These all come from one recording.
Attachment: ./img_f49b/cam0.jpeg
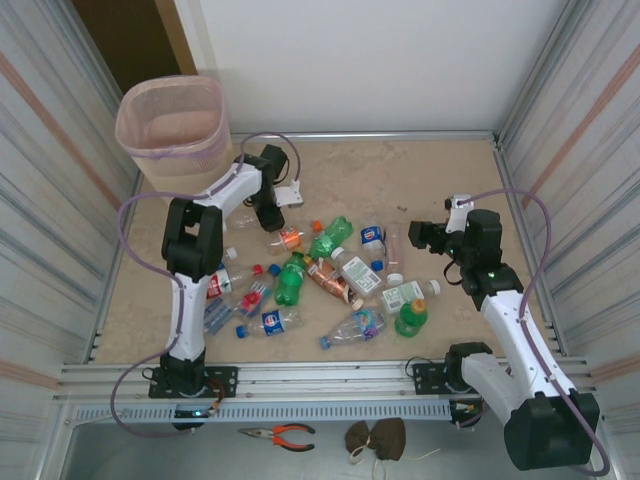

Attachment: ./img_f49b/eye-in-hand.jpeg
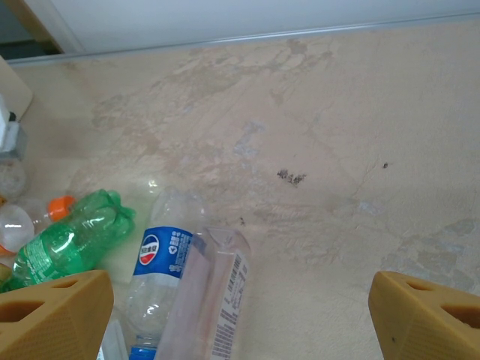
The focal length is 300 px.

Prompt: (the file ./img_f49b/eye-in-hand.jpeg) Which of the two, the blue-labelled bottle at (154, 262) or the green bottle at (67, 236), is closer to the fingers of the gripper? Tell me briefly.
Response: It's the blue-labelled bottle.

